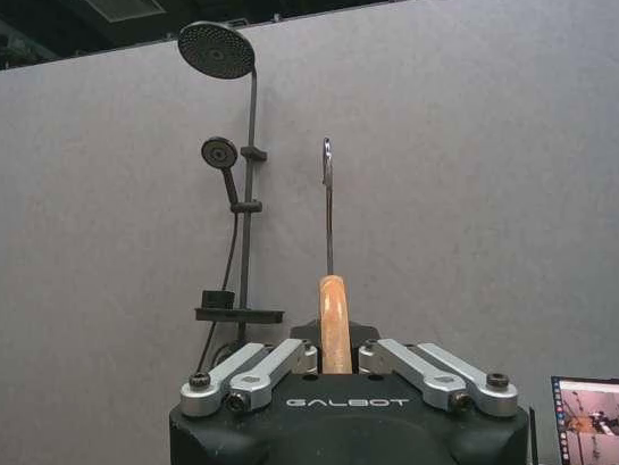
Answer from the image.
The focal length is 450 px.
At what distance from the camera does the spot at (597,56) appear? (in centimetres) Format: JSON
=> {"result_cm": 131.8}
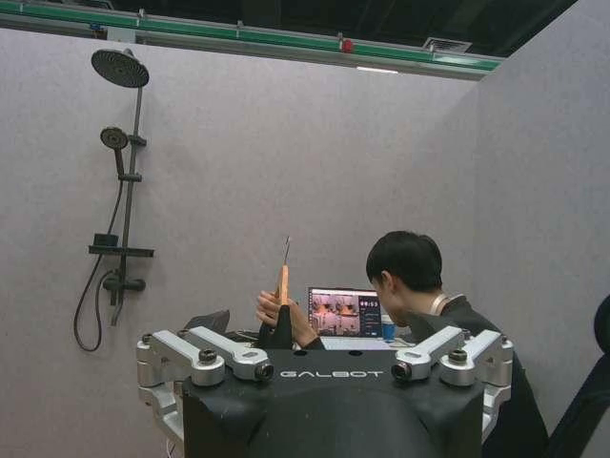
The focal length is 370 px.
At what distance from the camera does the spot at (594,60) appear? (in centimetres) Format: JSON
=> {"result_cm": 136.2}
